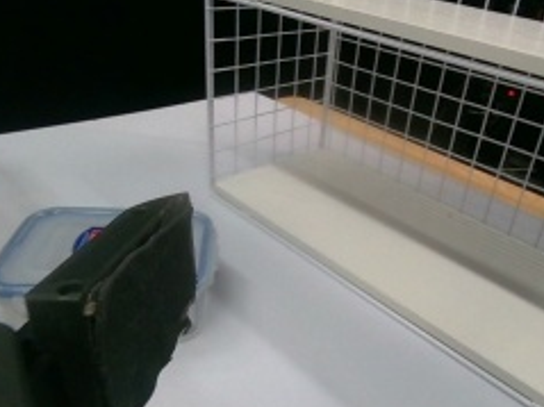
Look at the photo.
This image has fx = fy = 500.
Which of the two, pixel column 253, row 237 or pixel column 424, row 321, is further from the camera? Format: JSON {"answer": "pixel column 253, row 237"}
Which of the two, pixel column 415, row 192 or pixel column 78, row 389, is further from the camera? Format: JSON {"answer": "pixel column 415, row 192"}
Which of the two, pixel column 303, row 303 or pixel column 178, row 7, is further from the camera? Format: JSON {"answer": "pixel column 178, row 7"}
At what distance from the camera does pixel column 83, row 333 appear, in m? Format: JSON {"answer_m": 0.066}
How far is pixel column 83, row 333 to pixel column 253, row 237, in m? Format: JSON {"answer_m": 0.370}
